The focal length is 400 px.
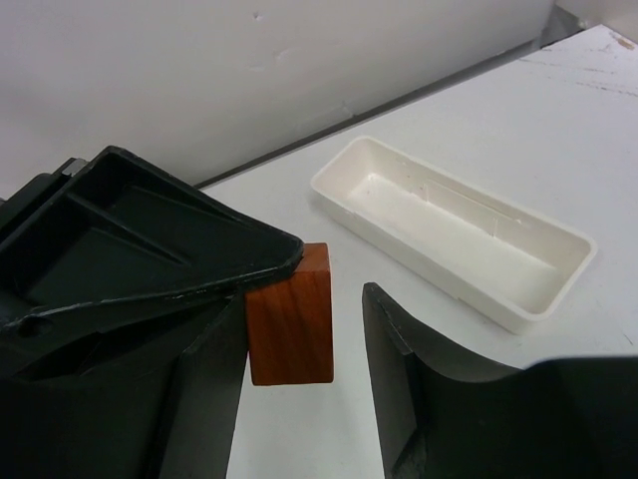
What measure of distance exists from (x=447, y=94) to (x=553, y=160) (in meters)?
0.187

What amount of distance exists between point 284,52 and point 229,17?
90 mm

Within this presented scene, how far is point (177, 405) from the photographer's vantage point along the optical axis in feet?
0.243

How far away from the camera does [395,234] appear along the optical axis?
383 millimetres

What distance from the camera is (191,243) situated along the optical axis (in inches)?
5.19

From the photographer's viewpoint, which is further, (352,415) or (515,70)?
(515,70)

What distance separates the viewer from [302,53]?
0.575 metres

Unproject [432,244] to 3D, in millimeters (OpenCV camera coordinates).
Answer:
(122, 3, 432)

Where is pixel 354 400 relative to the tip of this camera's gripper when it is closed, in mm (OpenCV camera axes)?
(36, 128, 215)

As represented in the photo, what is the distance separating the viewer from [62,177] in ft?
0.483

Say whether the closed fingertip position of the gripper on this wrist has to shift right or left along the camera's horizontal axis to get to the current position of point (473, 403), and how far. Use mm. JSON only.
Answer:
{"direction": "right", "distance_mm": 23}

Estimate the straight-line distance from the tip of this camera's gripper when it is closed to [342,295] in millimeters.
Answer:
284

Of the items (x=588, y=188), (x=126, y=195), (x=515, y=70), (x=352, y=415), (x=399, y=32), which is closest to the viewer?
(x=126, y=195)

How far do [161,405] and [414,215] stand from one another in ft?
1.380

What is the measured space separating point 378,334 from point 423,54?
0.647 metres

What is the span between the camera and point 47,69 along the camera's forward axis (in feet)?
1.587

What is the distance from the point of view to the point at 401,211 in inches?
18.45

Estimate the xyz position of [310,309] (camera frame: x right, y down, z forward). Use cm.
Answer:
(-0.4, 2.3, 13.5)

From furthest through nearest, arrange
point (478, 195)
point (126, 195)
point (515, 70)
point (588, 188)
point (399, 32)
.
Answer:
point (399, 32), point (515, 70), point (588, 188), point (478, 195), point (126, 195)

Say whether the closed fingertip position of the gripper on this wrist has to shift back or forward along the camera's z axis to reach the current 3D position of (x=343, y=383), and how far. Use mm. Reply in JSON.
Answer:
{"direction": "forward", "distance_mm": 227}

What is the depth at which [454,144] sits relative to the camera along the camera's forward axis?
511mm

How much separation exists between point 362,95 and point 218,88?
0.239m

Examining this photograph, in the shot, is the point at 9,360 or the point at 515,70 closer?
the point at 9,360

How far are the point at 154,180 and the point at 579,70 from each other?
0.604 metres

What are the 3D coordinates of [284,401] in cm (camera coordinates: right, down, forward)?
(-3.5, 15.5, 38.1)

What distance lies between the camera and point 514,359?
1.142 ft

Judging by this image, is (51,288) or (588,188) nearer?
(51,288)
